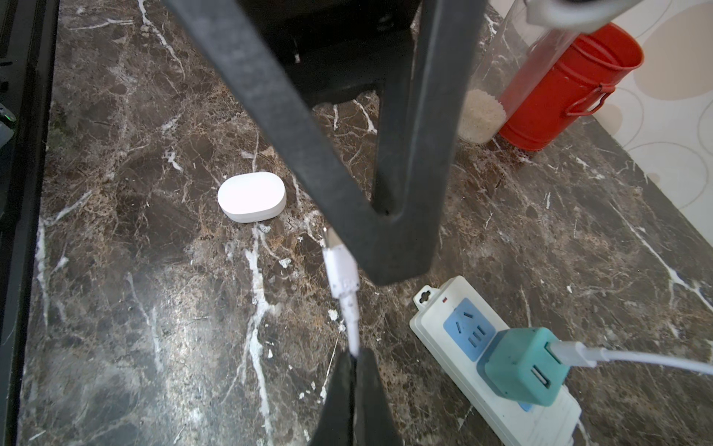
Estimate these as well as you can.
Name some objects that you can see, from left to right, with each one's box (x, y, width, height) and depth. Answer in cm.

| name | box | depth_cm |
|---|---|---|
| white power strip | [410, 276, 171, 170] | 18.1 |
| teal usb charger | [477, 327, 93, 79] | 15.6 |
| red metal bucket | [499, 23, 145, 128] | 26.4 |

